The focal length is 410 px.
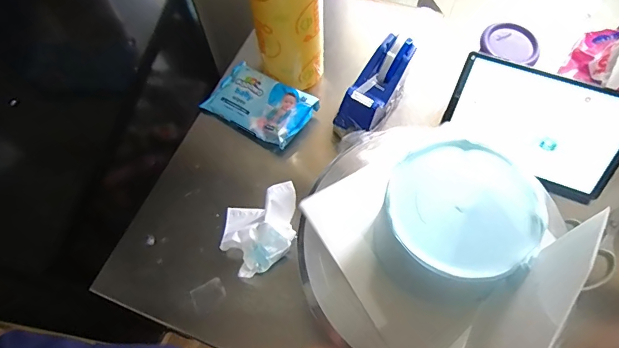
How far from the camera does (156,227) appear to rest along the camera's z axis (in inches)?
23.96

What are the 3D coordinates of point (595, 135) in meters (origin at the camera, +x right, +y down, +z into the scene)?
(0.391, -0.053, 0.568)

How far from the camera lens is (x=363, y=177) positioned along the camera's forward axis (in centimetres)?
49.2

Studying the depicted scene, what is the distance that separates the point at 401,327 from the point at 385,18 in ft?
2.47

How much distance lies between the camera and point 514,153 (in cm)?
61.6

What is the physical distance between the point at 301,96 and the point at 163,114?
0.65 meters

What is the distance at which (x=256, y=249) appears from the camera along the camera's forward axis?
56.7 cm

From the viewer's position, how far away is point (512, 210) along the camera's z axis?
1.164 feet

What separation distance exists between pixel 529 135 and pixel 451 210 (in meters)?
0.32

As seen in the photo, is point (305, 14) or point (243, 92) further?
point (243, 92)

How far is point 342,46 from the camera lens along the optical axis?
80.6cm

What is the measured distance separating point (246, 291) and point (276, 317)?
0.185 ft

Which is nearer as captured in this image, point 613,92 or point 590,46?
point 613,92

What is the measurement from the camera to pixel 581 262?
0.59 meters

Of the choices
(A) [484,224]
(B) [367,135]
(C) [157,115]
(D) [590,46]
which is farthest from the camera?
(C) [157,115]

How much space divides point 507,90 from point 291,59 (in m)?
0.32

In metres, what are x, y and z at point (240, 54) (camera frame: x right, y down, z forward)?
(-0.129, -0.224, 0.779)

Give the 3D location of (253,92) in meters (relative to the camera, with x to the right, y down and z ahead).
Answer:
(-0.093, -0.135, 0.689)

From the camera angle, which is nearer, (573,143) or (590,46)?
(573,143)

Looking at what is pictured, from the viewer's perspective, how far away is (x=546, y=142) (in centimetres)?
59.6

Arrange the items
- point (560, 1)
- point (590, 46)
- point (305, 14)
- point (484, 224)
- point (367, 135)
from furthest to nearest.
point (560, 1), point (590, 46), point (305, 14), point (367, 135), point (484, 224)

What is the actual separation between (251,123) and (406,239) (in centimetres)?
39.9

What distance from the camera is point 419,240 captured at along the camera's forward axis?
34.4 centimetres
